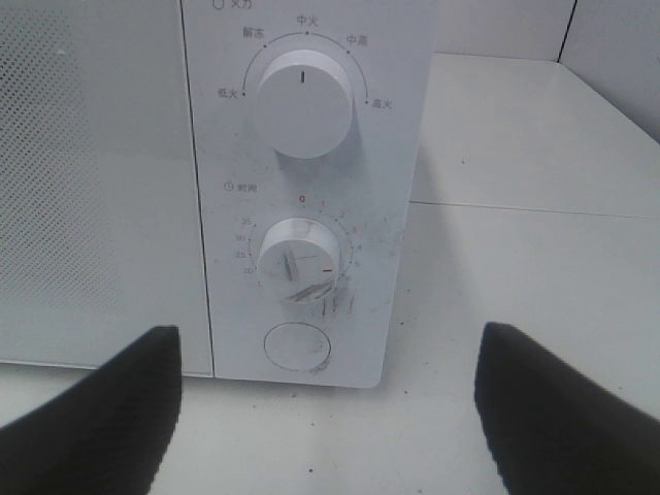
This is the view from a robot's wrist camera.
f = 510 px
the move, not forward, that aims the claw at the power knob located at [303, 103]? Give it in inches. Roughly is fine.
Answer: Left: 0 inches / up: 2 inches.
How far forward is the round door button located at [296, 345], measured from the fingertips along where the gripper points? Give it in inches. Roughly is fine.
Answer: 5 inches.
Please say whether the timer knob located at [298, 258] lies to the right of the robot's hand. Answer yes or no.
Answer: No.
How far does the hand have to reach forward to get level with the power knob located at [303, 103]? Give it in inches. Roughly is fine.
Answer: 4 inches.
